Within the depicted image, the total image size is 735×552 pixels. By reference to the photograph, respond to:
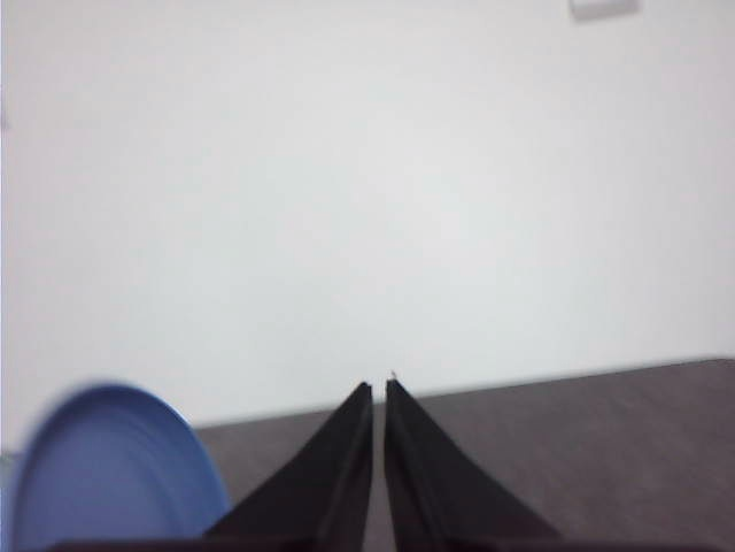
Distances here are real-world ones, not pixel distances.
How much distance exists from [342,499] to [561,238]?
71.7 cm

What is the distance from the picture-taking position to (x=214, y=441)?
709mm

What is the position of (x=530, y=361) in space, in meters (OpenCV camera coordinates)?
(0.225, 0.128, 0.762)

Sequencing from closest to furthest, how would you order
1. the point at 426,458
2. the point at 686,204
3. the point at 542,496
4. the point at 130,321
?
the point at 426,458, the point at 542,496, the point at 686,204, the point at 130,321

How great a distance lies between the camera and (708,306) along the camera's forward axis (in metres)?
0.740

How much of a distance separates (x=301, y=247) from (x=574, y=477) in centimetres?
46.1

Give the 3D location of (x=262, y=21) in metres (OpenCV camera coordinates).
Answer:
(-0.159, -0.351, 0.723)

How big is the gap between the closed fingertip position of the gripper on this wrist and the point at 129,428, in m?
0.270

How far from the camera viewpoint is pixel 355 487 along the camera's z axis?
0.092m

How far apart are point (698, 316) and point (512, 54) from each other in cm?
45.4

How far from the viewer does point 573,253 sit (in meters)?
0.739

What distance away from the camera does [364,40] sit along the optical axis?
0.720 metres

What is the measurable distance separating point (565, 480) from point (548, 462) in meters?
0.036

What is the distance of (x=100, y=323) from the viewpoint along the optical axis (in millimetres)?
787

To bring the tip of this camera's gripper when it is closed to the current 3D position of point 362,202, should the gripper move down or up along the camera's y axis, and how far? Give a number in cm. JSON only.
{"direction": "up", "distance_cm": 13.3}

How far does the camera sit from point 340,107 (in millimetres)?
731

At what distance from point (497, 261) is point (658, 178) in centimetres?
24.6

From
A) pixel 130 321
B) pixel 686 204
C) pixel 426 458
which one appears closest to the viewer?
pixel 426 458

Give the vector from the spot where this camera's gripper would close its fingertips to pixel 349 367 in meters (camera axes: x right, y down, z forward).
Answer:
(-0.042, 0.110, 0.654)

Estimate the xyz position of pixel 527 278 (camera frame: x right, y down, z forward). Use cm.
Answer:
(21.8, 0.6, 74.7)

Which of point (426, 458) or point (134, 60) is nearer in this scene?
point (426, 458)

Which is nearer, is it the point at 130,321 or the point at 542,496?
the point at 542,496

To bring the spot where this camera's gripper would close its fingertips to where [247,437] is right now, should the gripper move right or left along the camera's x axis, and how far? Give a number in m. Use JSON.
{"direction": "left", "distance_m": 0.175}

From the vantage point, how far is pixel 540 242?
2.428 feet

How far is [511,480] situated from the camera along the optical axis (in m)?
0.505

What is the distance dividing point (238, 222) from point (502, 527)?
2.403 feet

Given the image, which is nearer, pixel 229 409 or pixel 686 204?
pixel 686 204
